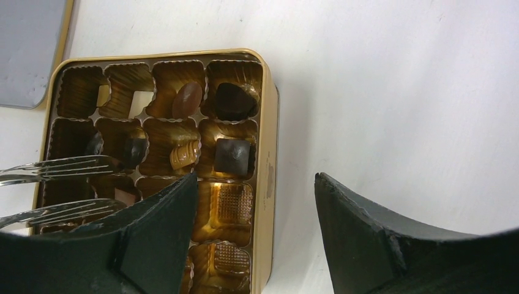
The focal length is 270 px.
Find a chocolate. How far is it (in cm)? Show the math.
Pixel: (233, 149)
Endpoints: (230, 173), (233, 139)
Apparent size = sqrt((233 - 230)**2 + (173 - 139)**2) = 34 px
Actual size ~ 2.5 cm
Depth = focal length * actual size / apparent size = 270 * 2.5 / 34 = 19.9 cm
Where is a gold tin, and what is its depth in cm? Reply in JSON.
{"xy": [98, 85], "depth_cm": 22.6}
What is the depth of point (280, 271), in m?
0.208
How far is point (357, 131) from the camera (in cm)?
20.6
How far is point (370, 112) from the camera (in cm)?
20.6
